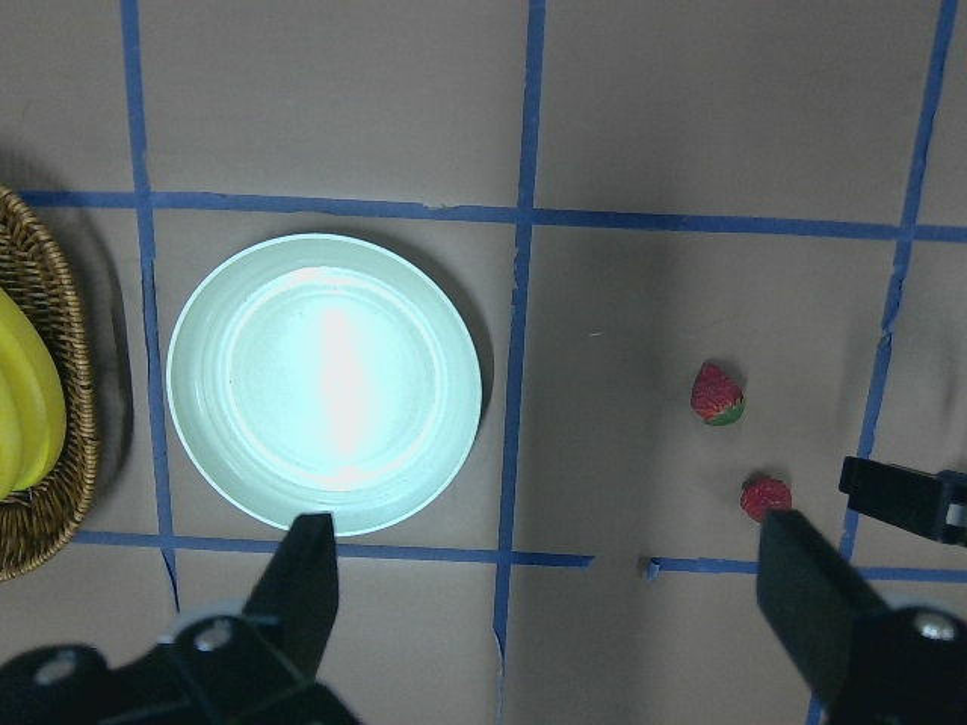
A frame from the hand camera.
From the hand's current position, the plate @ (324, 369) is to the left.
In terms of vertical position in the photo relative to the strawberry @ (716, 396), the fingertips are further down.
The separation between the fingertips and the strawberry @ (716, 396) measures 12 inches.
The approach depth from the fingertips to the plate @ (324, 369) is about 12 inches.
